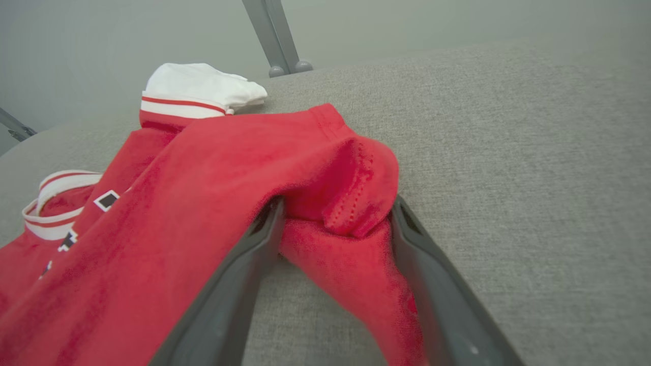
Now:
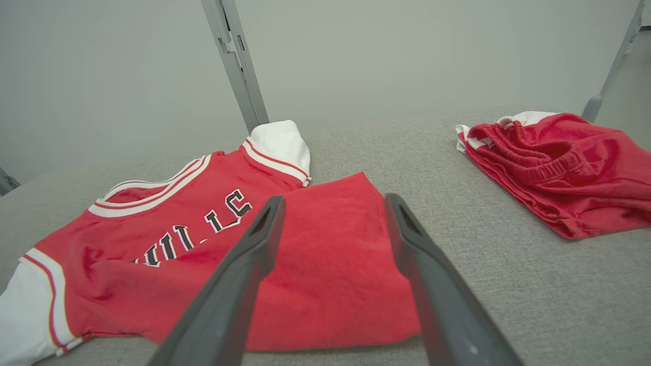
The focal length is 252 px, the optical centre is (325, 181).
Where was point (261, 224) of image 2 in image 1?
on the gripper
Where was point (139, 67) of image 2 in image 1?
out of view
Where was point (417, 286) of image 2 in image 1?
on the gripper
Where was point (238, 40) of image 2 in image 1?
out of view
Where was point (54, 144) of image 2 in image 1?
[55, 90]
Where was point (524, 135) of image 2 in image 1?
out of view
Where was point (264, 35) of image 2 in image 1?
out of view
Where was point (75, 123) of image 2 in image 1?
[68, 63]
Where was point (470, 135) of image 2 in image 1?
out of view
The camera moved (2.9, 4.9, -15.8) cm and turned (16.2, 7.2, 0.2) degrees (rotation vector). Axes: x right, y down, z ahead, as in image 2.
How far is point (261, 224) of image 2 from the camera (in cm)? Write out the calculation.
Match in image 1: it moves with the camera, so can't triangulate
Depth by eye ≈ 9.4 cm
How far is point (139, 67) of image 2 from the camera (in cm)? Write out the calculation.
Match in image 1: out of view, so can't triangulate
Depth by eye ≈ 65.9 cm
